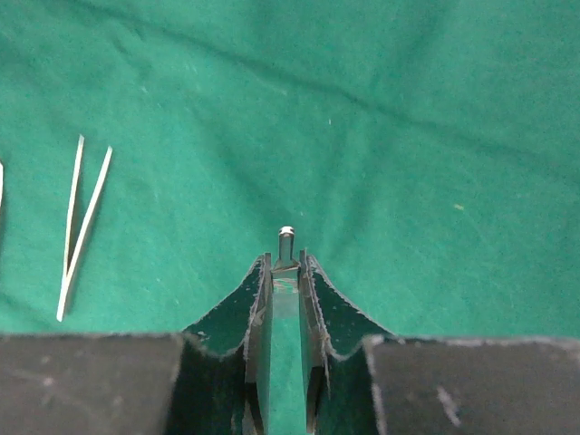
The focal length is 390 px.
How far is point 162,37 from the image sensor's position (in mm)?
208

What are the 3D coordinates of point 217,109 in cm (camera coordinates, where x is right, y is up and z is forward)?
(-4.0, 6.1, 21.9)

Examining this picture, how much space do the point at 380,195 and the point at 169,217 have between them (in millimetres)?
129

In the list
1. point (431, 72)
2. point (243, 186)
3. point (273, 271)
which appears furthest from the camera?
point (243, 186)

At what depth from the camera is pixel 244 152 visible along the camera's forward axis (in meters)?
0.23

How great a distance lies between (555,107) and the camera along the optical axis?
208mm

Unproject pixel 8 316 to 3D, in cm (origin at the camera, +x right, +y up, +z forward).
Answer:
(-20.2, -7.1, 27.9)

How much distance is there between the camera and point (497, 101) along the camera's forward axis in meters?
0.21

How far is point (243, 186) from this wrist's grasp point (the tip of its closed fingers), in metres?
0.10

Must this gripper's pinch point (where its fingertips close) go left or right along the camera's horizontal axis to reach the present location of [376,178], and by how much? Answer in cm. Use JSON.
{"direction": "right", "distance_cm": 5.2}

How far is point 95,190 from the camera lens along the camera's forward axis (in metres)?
0.24

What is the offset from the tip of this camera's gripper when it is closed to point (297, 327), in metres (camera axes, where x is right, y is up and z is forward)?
(0.007, -0.058, 0.119)

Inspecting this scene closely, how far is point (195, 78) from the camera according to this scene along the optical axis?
21.5cm

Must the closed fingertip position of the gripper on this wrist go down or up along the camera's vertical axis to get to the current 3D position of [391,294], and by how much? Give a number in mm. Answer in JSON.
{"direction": "down", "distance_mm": 33}

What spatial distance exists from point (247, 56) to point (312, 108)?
0.144ft

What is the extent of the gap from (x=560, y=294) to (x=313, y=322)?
235 mm

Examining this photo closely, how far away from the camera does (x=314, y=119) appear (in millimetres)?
218

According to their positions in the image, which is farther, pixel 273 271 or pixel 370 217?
pixel 370 217

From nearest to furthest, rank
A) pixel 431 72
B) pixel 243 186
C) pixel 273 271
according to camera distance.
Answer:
pixel 273 271 < pixel 431 72 < pixel 243 186

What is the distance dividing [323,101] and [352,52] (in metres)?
0.03

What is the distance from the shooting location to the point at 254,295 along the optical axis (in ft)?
0.33

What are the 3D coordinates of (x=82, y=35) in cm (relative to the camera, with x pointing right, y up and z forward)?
(-11.2, 9.8, 21.0)

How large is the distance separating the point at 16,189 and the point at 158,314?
11.9cm

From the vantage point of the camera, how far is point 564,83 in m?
0.20

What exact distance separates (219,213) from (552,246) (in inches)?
8.03

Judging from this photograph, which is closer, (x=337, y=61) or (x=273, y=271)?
(x=273, y=271)

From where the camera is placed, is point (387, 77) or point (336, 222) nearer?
point (387, 77)
